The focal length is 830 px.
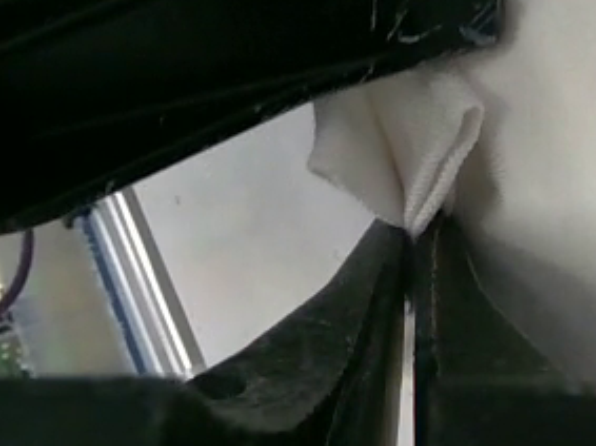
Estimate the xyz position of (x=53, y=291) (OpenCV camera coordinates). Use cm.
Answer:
(-15.1, 4.1, 56.7)

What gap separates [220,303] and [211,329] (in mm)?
20

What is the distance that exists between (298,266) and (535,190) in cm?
10.4

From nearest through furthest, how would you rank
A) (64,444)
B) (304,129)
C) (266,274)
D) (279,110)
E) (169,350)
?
1. (64,444)
2. (279,110)
3. (304,129)
4. (266,274)
5. (169,350)

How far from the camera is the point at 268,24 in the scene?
0.352ft

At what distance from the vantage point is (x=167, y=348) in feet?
1.188

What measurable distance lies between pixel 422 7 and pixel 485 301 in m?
0.040

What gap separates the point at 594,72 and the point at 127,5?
61 millimetres

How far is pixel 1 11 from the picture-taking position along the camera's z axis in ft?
0.346

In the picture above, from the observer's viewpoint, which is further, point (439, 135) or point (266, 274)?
point (266, 274)

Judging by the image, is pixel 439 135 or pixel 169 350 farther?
pixel 169 350

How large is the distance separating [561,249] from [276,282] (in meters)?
0.124

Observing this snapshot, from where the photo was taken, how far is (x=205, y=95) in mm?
116

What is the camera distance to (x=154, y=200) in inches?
12.88

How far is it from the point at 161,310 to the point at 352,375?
27.7 cm

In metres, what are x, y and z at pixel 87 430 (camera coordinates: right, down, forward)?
(-0.008, 0.008, 0.036)

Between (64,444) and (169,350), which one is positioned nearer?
(64,444)

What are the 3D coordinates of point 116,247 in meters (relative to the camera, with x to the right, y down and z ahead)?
(-0.078, 0.009, 0.390)

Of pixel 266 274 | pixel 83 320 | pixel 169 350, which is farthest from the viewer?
pixel 83 320

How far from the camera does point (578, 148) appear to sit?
11.4 centimetres

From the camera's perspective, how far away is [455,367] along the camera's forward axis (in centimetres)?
8.1

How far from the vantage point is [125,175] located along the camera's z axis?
0.387 feet

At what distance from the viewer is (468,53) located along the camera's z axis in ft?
0.418
